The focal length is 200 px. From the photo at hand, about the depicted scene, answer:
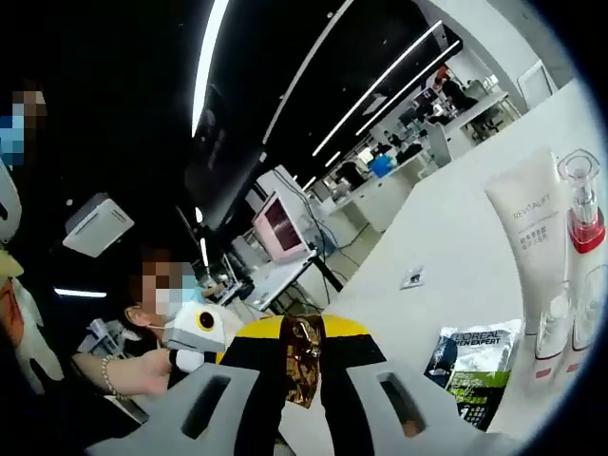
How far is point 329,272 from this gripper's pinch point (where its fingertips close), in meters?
0.71

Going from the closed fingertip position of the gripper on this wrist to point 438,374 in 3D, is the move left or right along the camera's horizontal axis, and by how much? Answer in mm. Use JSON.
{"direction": "right", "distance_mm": 147}

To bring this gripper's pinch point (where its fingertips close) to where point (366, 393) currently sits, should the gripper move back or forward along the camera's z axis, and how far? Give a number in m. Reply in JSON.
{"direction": "back", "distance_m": 0.085}

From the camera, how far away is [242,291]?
0.82 metres

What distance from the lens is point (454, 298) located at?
228 mm

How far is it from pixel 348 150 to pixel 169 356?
19.270ft

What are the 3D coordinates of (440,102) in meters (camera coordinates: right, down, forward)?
(3.088, -2.802, 2.981)

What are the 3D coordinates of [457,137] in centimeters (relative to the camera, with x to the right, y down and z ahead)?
(163.0, -95.0, 145.8)

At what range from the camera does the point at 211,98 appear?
529mm

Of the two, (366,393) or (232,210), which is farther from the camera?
(232,210)

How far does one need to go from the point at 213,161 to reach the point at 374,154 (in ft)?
17.20

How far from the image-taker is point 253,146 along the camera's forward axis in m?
0.52

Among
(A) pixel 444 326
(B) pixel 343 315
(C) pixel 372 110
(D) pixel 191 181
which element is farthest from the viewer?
(C) pixel 372 110

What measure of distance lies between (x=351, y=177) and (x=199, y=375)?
15.332ft

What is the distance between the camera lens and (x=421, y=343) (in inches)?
8.34

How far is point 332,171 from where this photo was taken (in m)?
5.31

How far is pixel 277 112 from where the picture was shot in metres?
2.95

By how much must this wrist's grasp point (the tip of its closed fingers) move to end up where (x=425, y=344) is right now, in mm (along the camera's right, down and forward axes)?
(161, 106, 77)

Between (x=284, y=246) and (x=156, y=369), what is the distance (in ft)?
2.06

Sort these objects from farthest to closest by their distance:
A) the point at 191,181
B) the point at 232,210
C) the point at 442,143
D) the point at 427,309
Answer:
the point at 442,143 → the point at 191,181 → the point at 232,210 → the point at 427,309

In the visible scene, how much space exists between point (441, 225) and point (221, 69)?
2.54 m

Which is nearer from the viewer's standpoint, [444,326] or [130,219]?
[444,326]

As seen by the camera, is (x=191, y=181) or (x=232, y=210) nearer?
(x=232, y=210)

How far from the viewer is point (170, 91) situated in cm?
143.6

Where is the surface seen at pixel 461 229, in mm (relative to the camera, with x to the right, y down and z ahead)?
(363, 3, 350)

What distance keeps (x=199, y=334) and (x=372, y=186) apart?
2.74 m

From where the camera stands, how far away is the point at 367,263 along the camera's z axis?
0.62 metres
